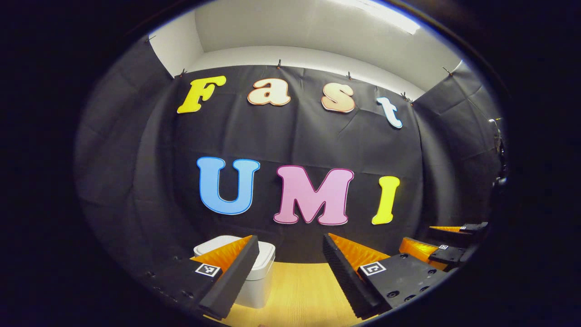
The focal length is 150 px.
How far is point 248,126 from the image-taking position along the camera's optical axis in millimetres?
673

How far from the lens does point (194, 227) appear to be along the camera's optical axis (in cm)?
62.6

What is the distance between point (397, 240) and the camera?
60.4cm

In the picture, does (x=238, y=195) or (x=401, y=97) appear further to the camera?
(x=401, y=97)

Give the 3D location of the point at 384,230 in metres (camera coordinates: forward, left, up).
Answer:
(0.614, -0.523, -0.395)

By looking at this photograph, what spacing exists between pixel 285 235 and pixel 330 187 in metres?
0.336

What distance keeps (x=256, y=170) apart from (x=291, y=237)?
406 mm

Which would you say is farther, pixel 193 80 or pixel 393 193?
pixel 193 80

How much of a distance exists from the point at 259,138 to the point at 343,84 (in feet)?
2.193

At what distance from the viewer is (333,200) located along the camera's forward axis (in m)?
0.629

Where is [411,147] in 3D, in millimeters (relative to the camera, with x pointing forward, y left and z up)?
(658, -739, 138)

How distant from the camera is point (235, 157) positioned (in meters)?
0.653

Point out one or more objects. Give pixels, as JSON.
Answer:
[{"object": "wooden table", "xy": [299, 295]}, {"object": "garbage bin", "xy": [254, 277]}]

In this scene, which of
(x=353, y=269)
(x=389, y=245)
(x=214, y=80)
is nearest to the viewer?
(x=353, y=269)

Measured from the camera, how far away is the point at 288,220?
2.064 feet

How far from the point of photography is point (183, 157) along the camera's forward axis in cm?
65.3

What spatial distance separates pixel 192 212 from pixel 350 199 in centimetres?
83.2

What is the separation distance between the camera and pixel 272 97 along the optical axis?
69.9 centimetres
